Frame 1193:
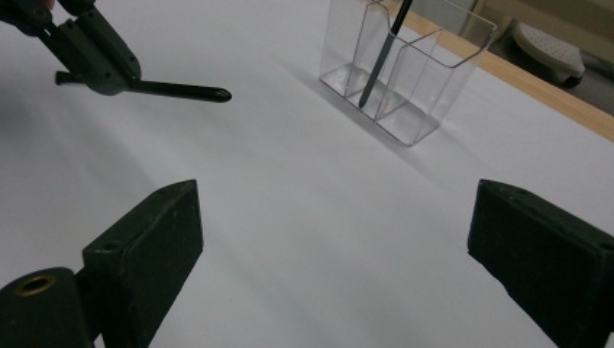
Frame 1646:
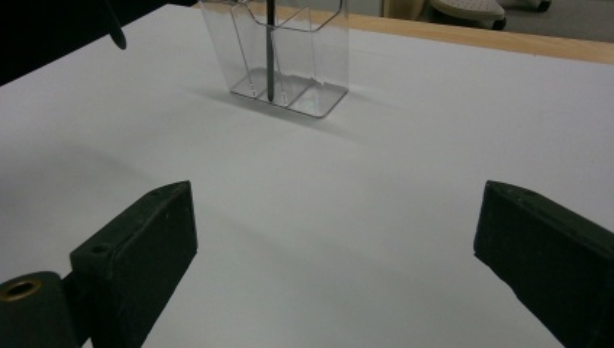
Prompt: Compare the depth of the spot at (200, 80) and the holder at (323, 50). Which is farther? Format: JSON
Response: {"estimate": "spot at (200, 80)"}

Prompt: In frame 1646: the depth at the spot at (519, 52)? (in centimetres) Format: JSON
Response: {"estimate_cm": 38.0}

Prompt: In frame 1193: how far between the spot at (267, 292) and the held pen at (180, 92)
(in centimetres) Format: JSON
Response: {"estimate_cm": 12.9}

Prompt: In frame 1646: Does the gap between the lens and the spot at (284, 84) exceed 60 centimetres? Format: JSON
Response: {"estimate": false}

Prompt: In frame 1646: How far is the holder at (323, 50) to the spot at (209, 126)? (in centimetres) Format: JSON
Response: {"estimate_cm": 13.8}

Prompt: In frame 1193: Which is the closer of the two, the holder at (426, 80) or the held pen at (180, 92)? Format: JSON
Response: {"estimate": "held pen"}

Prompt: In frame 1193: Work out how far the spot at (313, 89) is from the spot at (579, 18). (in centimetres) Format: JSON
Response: {"estimate_cm": 128.2}

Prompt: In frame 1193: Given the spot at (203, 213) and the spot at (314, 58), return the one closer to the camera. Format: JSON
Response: {"estimate": "spot at (203, 213)"}

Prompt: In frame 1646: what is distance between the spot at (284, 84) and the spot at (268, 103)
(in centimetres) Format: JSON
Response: {"estimate_cm": 4.2}

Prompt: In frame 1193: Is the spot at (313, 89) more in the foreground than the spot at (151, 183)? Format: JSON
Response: {"estimate": false}

